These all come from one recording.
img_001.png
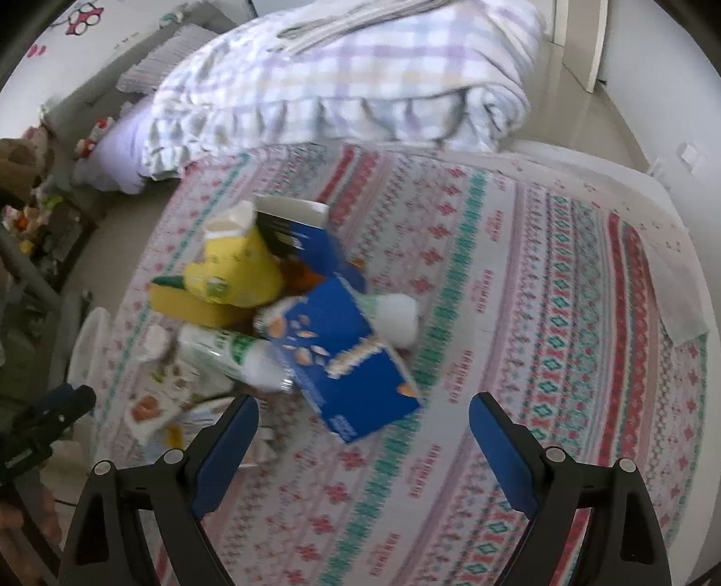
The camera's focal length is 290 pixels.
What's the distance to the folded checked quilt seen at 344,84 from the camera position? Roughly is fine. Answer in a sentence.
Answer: I'd say 235 millimetres.
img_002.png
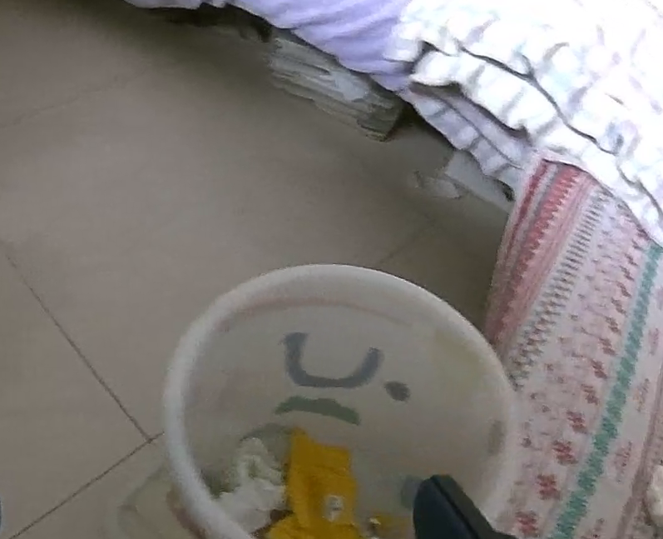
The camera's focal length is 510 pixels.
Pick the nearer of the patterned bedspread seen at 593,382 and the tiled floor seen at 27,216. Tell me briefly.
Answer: Going with the patterned bedspread.
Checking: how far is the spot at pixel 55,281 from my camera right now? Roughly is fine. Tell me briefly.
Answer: Depth: 559 millimetres.
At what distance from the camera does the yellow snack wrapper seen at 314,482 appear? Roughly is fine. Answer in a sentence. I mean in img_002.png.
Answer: I'd say 358 millimetres.
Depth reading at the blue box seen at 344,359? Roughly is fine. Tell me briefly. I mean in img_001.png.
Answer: Close to 158 millimetres.
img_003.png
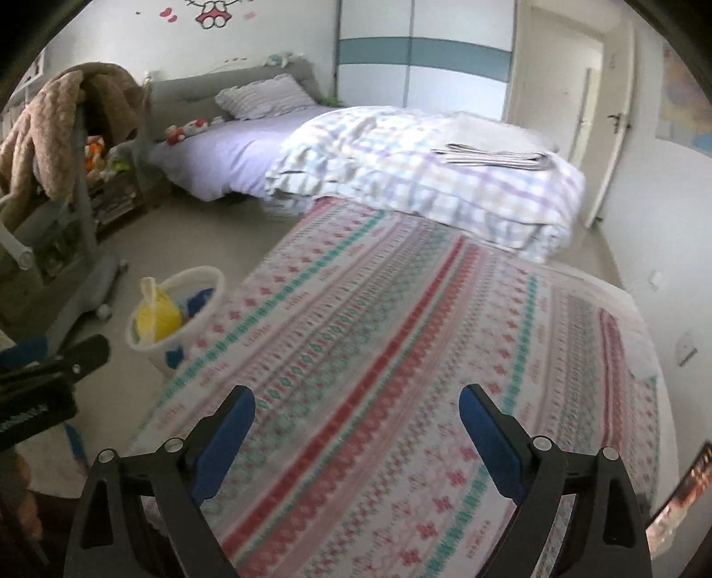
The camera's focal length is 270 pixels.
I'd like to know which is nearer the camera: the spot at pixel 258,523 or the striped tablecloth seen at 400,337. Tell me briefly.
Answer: the spot at pixel 258,523
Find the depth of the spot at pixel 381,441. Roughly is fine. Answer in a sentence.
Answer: The camera is 230 millimetres from the spot at pixel 381,441.
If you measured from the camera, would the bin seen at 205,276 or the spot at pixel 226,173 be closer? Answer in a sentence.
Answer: The bin seen at 205,276 is in front.
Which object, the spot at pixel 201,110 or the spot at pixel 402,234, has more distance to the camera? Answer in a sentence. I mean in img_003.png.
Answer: The spot at pixel 201,110 is deeper.
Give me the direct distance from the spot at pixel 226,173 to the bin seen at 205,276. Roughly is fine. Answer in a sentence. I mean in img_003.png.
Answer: I get 637 millimetres.
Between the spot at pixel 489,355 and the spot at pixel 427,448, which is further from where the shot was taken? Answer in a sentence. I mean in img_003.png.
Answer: It's the spot at pixel 489,355.
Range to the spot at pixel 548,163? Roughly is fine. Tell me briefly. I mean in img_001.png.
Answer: Depth: 258 millimetres.
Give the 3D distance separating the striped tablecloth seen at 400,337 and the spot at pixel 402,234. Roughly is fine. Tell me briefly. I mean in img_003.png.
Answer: About 228 millimetres.
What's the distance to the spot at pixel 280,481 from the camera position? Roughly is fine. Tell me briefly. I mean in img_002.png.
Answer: About 353 millimetres from the camera.
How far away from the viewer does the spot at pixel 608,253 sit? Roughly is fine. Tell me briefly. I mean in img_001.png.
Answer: 199 millimetres, roughly.
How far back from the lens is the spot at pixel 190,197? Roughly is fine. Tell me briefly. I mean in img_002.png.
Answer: Maybe 719 millimetres.
